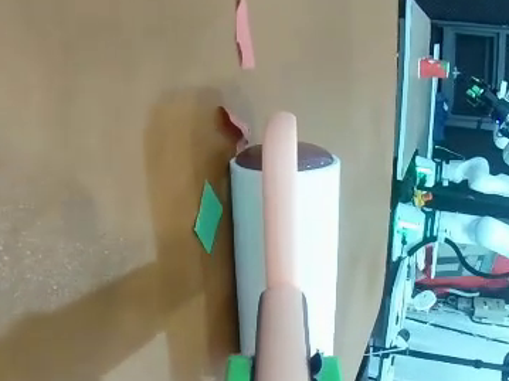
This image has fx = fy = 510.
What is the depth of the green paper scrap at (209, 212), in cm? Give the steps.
Actual size ≈ 2.3 cm
Edge pixels: (201, 247), (215, 190)
Size in the image = sqrt((215 - 201)^2 + (247 - 190)^2) = 59 px
Depth = focal length * actual size / size in the image = 510 * 2.3 / 59 = 19.9 cm
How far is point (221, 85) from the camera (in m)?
0.19
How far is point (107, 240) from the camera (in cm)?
13.6
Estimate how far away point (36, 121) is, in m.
0.10
